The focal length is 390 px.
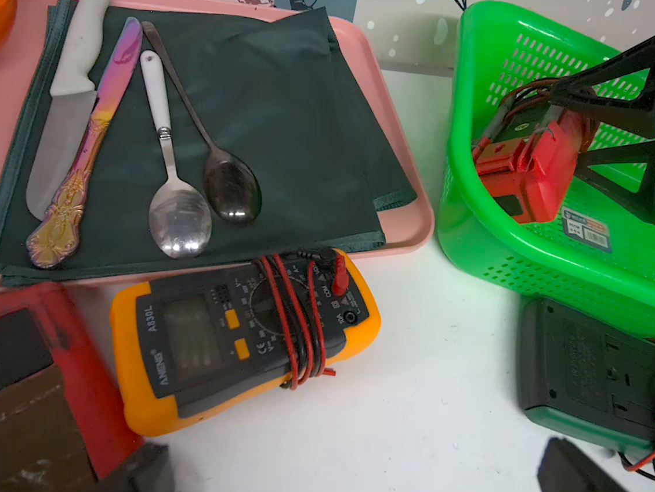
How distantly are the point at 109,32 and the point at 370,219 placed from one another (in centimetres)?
26.3

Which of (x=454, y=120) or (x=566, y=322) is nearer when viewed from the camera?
(x=454, y=120)

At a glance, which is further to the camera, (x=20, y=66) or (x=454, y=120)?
(x=20, y=66)

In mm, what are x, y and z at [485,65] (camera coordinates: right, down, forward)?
(152, -162, 359)

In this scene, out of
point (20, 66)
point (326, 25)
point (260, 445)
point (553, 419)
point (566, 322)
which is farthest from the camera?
point (326, 25)

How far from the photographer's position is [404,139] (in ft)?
1.16

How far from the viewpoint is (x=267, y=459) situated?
225 millimetres

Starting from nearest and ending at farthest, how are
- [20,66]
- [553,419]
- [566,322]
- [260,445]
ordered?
1. [260,445]
2. [553,419]
3. [566,322]
4. [20,66]

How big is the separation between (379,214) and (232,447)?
0.19 meters

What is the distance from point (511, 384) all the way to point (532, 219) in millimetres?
114

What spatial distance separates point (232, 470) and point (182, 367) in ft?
0.22

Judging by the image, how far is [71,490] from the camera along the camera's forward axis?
171 millimetres

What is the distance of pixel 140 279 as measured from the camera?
24.6 cm

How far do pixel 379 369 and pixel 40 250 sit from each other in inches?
8.52

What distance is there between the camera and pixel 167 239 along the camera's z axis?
10.24 inches

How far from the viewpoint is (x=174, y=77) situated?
12.86 inches

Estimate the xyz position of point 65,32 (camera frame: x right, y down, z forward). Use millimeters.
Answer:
(-202, -156, 317)

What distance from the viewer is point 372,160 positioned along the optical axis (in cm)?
33.3

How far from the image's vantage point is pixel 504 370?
283mm

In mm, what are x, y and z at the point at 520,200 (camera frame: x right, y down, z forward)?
(140, -31, 271)

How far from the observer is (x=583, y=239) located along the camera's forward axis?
14.11 inches

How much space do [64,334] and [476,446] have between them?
246 millimetres

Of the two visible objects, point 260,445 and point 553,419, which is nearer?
point 260,445
